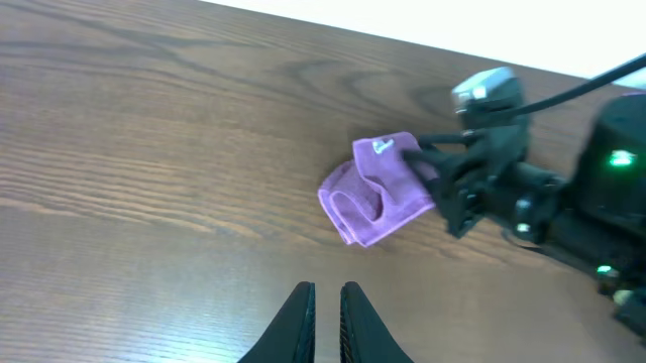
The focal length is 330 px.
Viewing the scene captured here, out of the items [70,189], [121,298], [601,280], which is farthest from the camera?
[70,189]

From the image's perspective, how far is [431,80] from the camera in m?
0.533

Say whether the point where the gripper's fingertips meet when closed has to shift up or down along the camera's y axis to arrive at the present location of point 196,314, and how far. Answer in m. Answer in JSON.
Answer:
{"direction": "down", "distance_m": 0.122}

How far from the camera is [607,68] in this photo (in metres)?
0.569

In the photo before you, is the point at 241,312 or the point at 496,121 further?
the point at 241,312

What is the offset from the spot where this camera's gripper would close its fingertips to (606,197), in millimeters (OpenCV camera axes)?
(167, -25, 96)

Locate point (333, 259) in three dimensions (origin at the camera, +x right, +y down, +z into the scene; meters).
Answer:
(0.011, 0.101, 0.426)

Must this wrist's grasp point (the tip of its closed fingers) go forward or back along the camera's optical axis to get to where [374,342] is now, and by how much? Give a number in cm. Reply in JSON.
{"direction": "back", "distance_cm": 3.5}

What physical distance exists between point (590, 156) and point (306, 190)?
31.5cm

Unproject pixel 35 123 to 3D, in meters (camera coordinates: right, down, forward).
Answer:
(-0.369, -0.074, 0.413)

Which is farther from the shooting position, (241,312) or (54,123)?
(54,123)

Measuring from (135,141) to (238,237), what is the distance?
0.187m

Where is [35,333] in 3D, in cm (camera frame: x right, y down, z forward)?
(-31.3, 16.4, 35.2)

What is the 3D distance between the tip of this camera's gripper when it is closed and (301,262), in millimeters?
332

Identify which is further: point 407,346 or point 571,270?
point 571,270

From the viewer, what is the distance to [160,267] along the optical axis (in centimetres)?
39.0

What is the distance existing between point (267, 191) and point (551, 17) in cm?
49.6

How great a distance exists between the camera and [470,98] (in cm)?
24.1

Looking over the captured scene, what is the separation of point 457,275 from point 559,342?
16.6 cm

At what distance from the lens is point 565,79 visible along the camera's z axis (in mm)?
582

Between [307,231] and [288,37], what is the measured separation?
304 mm

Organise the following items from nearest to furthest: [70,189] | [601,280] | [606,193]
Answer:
1. [606,193]
2. [601,280]
3. [70,189]

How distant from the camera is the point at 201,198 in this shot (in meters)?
0.421

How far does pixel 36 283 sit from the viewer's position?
36.4cm

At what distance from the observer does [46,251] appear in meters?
0.375

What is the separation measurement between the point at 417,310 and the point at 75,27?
2.008 feet

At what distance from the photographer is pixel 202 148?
44.0 centimetres
